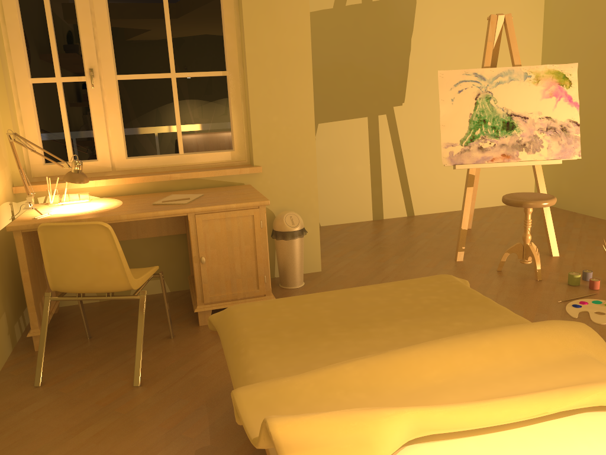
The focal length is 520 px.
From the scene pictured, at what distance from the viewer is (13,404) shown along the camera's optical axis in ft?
7.81

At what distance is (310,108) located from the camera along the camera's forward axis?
3712 mm

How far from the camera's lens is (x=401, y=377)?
5.20 ft

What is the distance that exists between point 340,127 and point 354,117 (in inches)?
7.0

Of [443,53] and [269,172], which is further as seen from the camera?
[443,53]

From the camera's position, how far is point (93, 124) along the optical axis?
137 inches

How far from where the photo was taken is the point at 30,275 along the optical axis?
2839 mm

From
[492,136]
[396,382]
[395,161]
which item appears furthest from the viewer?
[395,161]

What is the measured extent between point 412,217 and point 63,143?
11.5 feet

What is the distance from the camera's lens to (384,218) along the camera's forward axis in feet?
18.4

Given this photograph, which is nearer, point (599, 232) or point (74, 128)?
point (74, 128)

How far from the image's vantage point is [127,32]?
11.3ft

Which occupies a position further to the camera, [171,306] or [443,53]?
[443,53]

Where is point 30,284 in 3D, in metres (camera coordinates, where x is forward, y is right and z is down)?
(2.82, -1.47, 0.31)

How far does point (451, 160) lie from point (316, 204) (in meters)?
1.09

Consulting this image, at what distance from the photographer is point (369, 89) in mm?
5249

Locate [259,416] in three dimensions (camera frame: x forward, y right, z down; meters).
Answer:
(1.46, -0.12, 0.53)

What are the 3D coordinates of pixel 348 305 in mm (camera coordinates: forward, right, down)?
(2215, 194, 329)

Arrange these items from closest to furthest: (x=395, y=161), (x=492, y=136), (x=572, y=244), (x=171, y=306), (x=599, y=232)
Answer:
(x=171, y=306)
(x=492, y=136)
(x=572, y=244)
(x=599, y=232)
(x=395, y=161)

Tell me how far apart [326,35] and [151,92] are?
213cm

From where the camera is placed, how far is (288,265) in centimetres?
363

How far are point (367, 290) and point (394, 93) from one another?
3.44 m

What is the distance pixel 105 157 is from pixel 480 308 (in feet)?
8.62
